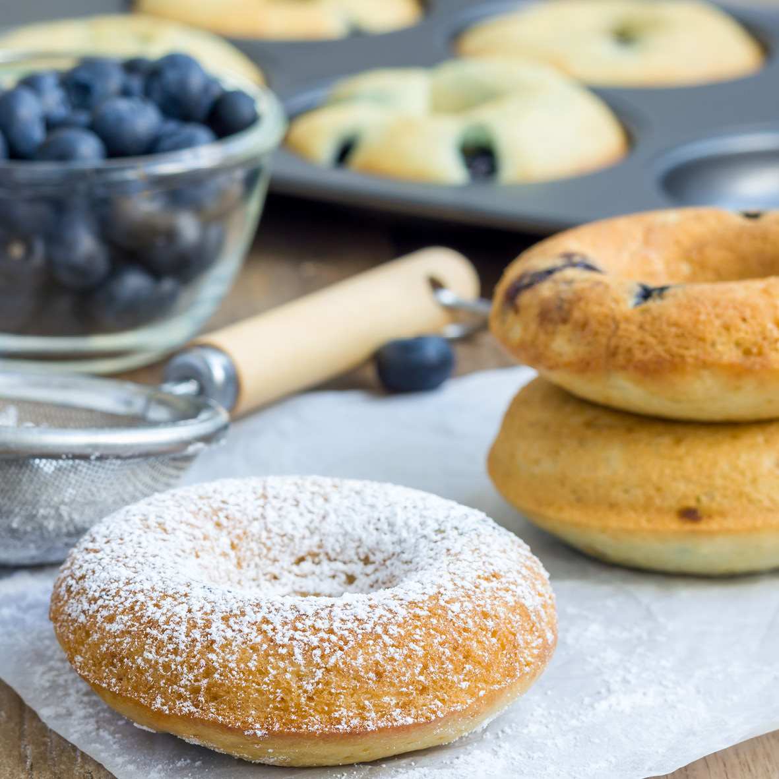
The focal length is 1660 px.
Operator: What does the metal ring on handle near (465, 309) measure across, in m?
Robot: 0.014m
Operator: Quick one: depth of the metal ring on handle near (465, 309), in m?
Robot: 0.376m
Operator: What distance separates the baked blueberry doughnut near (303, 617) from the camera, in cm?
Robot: 24.8cm
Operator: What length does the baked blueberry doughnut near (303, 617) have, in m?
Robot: 0.076m
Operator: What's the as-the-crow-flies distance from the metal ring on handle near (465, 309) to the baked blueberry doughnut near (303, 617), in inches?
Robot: 5.6in
